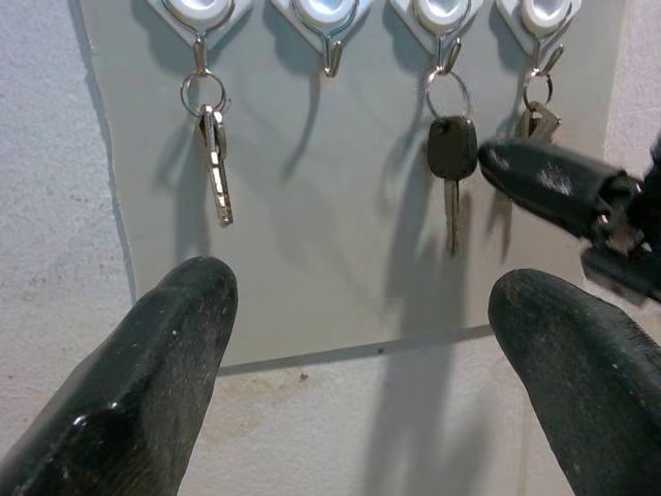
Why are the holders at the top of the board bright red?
They aren't red; the holders at the top of the board are white.

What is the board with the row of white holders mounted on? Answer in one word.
Wall

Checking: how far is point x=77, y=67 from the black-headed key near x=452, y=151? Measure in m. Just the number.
0.184

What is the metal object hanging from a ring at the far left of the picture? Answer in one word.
Key

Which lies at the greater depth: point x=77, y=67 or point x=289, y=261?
point x=289, y=261

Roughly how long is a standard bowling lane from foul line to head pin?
About 18 metres (60 feet)

